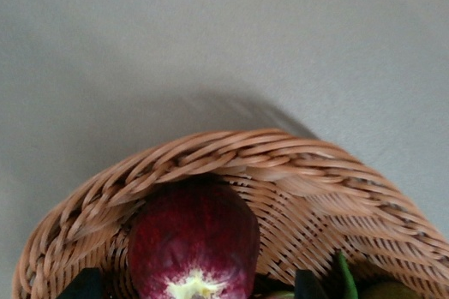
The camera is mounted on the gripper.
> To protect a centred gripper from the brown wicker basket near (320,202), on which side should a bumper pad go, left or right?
right
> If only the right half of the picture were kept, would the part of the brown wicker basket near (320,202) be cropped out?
no
